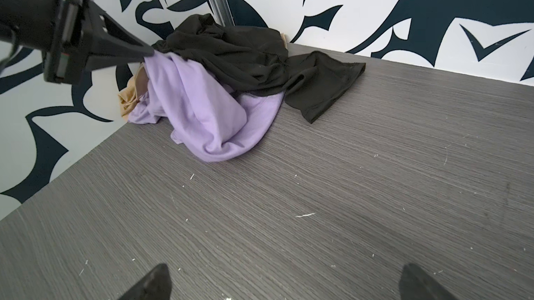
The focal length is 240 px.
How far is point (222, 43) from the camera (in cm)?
45.7
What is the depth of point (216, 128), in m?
0.342
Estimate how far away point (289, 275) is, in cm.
24.9
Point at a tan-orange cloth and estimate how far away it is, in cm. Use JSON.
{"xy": [130, 93], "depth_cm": 46.8}
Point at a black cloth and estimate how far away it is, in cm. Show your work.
Location: (240, 53)
Edge pixels: (173, 31), (342, 94)
Size in pixels = √((342 - 173)² + (94 - 31)²) = 180 px
Real size ≈ 35.4 cm
Depth = focal length × real size / size in pixels = 240 × 35.4 / 180 = 47.2 cm
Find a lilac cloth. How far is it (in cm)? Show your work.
Location: (219, 125)
Edge pixels: (188, 148), (214, 78)
Size in pixels = √((214 - 188)² + (148 - 78)²) = 75 px
Real size ≈ 10.6 cm
Depth = focal length × real size / size in pixels = 240 × 10.6 / 75 = 33.9 cm
